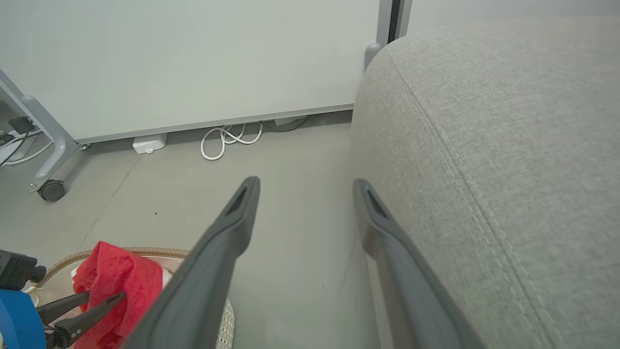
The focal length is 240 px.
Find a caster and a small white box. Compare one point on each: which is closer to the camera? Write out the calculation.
Caster: at (50, 190), depth ~ 63.9 cm
Small white box: at (149, 143), depth ~ 75.6 cm
Depths: 63.9 < 75.6
Closer: caster
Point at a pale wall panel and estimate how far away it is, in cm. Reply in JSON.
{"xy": [194, 63], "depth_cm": 58.4}
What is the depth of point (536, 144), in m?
0.137
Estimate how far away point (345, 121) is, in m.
0.764
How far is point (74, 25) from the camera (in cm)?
50.2
